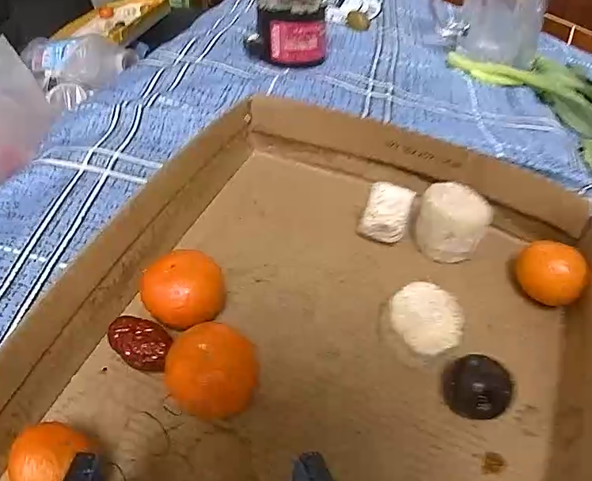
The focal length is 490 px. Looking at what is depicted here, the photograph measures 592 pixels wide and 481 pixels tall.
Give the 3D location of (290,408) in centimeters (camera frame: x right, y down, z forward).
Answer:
(-0.1, 6.2, 17.3)

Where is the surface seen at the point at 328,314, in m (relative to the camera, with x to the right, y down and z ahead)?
(0.014, 0.031, 0.207)

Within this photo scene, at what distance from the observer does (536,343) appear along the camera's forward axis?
205mm

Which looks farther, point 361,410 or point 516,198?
point 516,198

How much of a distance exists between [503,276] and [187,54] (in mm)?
299

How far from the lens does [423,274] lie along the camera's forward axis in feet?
0.749

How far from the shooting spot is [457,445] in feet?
0.547

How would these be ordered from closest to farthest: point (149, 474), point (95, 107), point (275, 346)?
point (149, 474) < point (275, 346) < point (95, 107)

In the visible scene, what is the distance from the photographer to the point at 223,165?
26.5 centimetres

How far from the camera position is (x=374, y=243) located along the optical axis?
0.790ft

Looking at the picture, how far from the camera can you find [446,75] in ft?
1.344

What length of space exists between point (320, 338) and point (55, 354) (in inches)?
4.20

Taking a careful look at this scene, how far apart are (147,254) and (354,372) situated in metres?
0.105

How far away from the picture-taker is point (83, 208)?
247 millimetres

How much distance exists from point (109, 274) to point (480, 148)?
253 mm

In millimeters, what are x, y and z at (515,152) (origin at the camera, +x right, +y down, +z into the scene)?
(143, -62, 291)

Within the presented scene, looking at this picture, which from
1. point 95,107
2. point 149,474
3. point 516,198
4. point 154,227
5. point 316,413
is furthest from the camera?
point 95,107

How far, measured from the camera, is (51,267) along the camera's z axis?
21.7 centimetres

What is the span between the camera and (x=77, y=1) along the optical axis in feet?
3.530

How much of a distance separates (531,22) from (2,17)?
3.383ft

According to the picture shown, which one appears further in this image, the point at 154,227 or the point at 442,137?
the point at 442,137

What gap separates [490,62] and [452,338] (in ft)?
1.123
